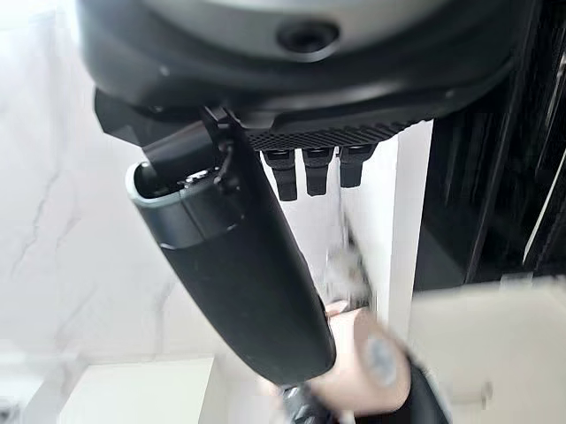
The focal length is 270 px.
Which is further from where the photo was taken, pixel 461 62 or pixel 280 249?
pixel 280 249

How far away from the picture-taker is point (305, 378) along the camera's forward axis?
0.103 metres

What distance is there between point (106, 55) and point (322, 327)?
99mm

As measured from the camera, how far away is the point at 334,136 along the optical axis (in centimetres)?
8.3

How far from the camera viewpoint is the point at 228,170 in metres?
0.064

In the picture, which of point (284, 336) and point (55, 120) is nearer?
point (284, 336)

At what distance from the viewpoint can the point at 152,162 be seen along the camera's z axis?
0.064 meters

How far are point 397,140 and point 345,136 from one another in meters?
0.236

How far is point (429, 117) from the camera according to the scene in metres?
0.058

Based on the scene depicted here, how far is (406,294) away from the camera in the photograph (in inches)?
16.12

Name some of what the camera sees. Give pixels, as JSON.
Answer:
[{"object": "cup", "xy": [363, 368]}]

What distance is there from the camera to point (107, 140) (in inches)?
32.04

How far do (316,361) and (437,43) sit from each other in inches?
3.96

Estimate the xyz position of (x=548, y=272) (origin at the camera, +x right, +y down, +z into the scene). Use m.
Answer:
(0.439, 0.085, 0.436)

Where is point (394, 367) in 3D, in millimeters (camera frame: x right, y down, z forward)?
(94, 124, 224)

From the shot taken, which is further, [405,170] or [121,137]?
[405,170]

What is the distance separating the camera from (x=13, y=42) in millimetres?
697

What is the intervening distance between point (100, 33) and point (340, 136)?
0.200 feet
